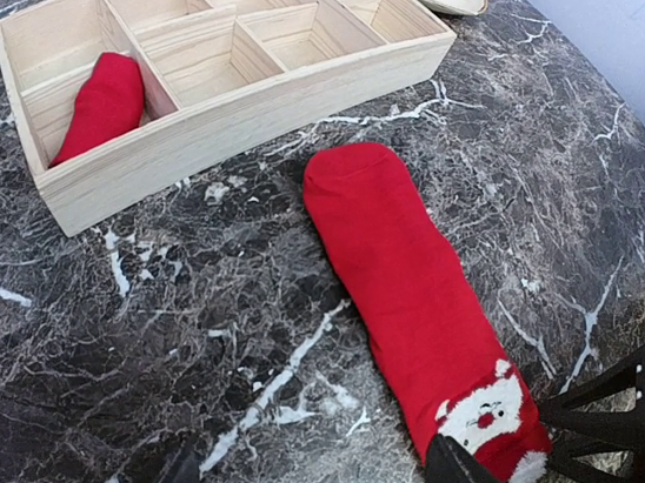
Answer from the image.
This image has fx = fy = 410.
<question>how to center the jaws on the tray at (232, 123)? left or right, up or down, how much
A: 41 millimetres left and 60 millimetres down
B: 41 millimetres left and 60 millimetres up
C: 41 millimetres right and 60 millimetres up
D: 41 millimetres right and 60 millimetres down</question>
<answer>B: 41 millimetres left and 60 millimetres up</answer>
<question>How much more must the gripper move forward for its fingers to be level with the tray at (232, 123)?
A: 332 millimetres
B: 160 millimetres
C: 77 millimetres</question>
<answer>B: 160 millimetres</answer>
